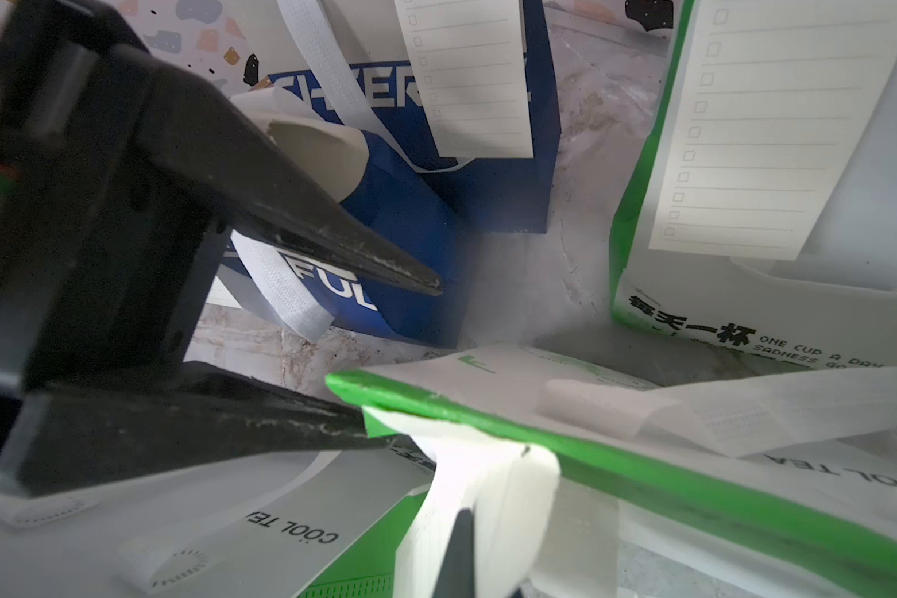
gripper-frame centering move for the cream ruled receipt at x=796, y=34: 117 millimeters to the right, 109 millimeters up
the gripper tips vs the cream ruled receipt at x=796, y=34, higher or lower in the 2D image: lower
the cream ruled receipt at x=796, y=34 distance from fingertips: 193 millimeters
